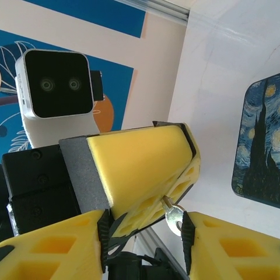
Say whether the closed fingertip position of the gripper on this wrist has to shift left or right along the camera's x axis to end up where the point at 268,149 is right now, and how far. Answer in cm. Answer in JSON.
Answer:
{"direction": "right", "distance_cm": 12.1}

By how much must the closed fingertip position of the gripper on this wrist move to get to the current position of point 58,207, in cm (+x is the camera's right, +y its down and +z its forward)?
(-4.9, 0.4, 3.4)

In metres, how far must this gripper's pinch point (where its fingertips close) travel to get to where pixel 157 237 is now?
0.575

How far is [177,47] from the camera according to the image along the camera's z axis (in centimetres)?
82.0

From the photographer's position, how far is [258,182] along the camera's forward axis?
0.221m

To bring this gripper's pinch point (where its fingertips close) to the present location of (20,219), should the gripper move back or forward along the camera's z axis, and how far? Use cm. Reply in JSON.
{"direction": "forward", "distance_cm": 2.4}

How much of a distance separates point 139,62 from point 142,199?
2.482 feet

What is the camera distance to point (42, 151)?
13.2cm

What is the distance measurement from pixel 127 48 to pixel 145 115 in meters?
0.236

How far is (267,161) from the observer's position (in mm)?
215

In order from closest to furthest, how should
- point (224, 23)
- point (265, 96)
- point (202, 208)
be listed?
point (265, 96)
point (202, 208)
point (224, 23)

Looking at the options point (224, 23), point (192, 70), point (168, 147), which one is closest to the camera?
point (168, 147)

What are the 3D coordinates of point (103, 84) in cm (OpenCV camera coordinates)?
(-12.0, -18.2, 75.8)

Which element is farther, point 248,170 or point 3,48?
point 3,48

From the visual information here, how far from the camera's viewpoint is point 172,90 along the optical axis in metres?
0.812

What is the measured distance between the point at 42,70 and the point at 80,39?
67.5cm

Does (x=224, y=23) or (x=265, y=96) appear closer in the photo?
(x=265, y=96)

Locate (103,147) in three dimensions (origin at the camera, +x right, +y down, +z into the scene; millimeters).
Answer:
(-14, 3, 90)

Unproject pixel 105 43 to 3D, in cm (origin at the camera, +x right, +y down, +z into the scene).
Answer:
(-11.3, -32.0, 75.9)

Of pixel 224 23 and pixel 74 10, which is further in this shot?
pixel 74 10

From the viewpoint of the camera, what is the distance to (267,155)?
0.217m

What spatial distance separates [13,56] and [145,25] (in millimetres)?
436

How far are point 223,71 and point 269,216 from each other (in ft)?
0.985

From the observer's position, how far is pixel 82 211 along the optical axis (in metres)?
0.117

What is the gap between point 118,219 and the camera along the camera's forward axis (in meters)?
0.089

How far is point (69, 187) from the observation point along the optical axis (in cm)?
13.4
